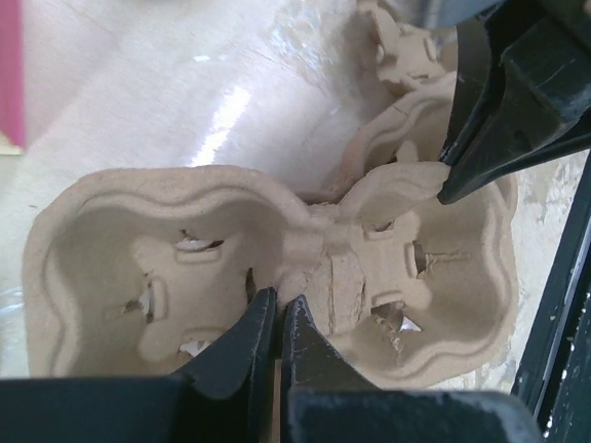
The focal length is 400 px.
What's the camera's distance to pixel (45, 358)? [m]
0.129 m

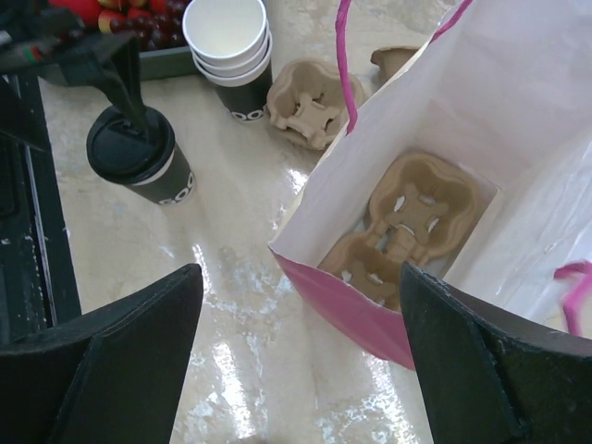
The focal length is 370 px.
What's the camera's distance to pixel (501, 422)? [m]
0.073 m

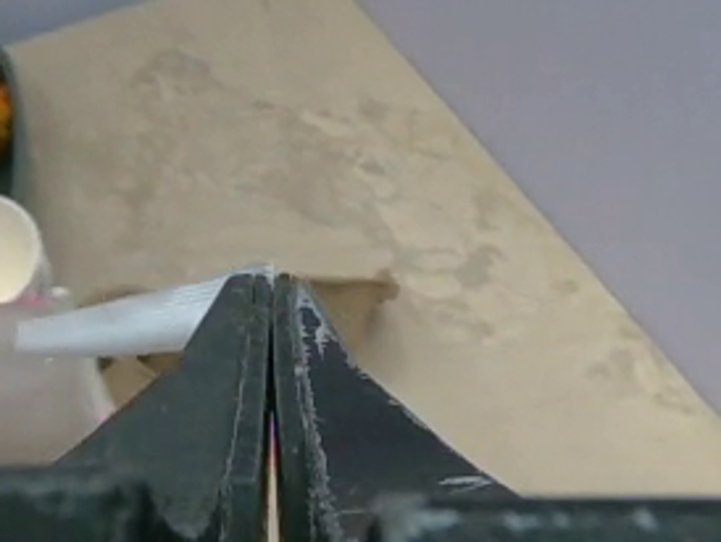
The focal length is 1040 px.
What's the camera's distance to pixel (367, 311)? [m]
0.707 m

